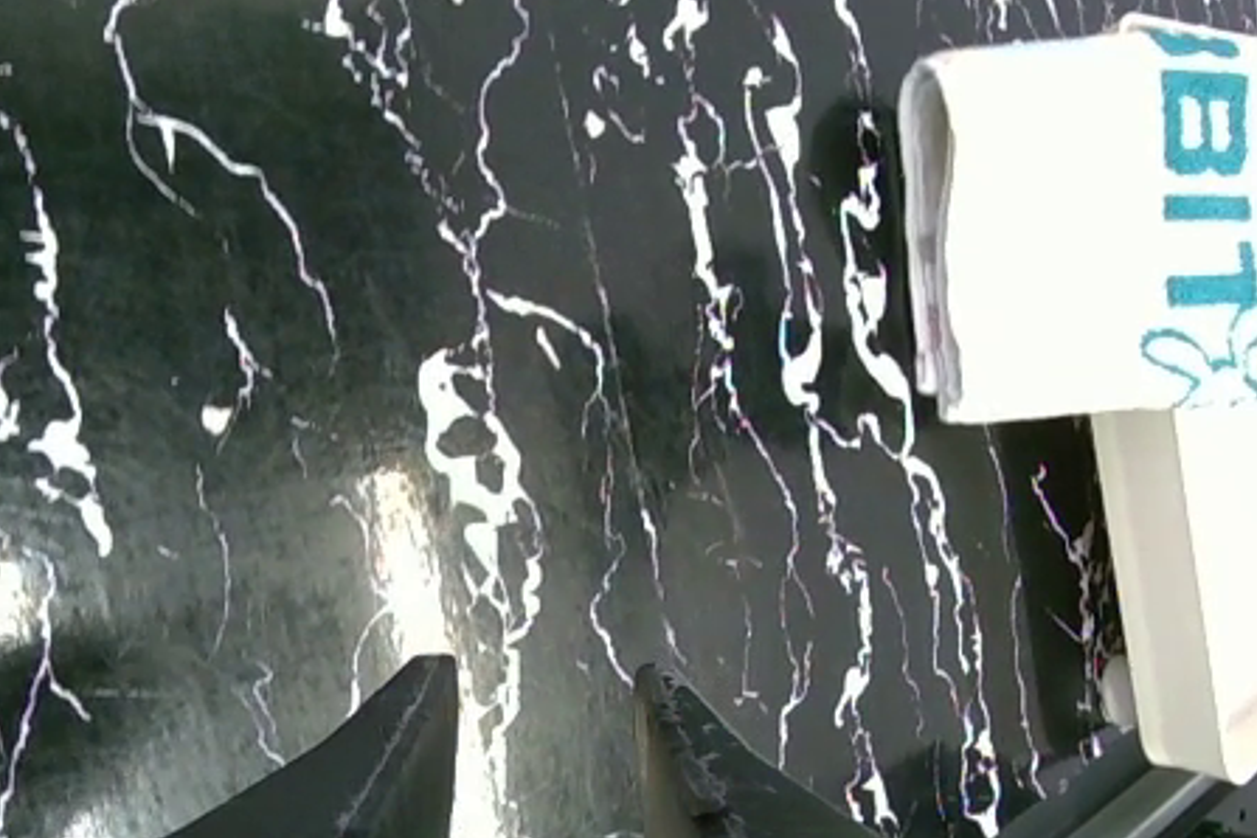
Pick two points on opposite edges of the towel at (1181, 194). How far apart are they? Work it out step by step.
True span ~ 13.0 cm
Opposite edges: (1170, 23), (1196, 402)
Apparent span = sqrt((1196 - 1170)**2 + (402 - 23)**2) = 380 px
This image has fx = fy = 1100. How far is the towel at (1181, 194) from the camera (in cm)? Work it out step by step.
Depth = focal length * true span / apparent span = 1100 * 13.0 / 380 = 37.6 cm
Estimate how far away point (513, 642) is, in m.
0.27
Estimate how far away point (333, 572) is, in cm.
24.3
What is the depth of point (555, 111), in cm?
28.6
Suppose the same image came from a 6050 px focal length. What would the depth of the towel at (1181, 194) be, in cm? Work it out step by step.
Depth = focal length * true span / apparent span = 6050 * 13.0 / 380 = 207.0 cm
